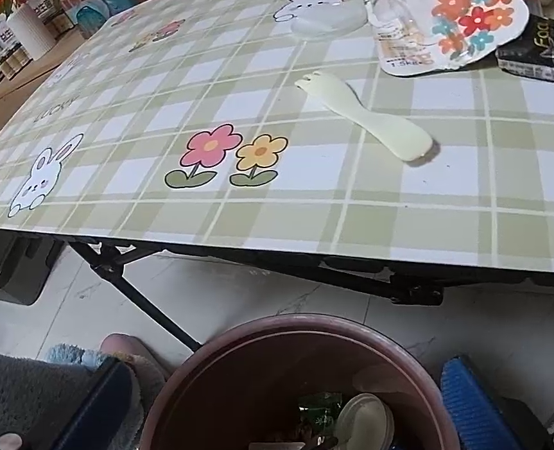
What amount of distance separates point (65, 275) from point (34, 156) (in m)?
0.786

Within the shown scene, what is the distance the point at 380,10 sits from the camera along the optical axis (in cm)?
28.0

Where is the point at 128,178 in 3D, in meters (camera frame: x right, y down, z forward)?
(-0.102, -0.033, 0.258)

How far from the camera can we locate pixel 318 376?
15.68 inches

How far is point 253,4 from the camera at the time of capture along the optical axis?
0.407 metres

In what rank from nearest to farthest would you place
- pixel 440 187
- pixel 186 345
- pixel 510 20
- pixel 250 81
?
1. pixel 440 187
2. pixel 510 20
3. pixel 250 81
4. pixel 186 345

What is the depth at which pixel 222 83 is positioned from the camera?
11.65 inches

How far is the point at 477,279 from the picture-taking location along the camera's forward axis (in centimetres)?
14.0

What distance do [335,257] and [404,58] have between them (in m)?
0.155

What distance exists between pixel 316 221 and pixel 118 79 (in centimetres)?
34.2

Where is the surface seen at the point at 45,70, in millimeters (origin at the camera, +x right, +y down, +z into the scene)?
(-670, -458, 944)

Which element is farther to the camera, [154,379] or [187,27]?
[154,379]

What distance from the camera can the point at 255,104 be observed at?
10.14 inches

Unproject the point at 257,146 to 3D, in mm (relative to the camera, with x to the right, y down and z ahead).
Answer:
(-12, -46, 227)

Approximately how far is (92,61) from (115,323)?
0.592m

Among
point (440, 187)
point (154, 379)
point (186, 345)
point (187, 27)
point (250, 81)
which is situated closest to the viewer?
point (440, 187)

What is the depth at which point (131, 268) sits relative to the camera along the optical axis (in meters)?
0.950

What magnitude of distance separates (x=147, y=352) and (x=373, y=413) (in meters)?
0.523

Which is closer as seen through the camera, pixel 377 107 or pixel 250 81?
pixel 377 107

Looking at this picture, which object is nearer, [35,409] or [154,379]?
[35,409]

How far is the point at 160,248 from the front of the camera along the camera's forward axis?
0.213m

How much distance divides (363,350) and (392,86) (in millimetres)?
207

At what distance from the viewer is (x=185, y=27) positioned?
0.437 m
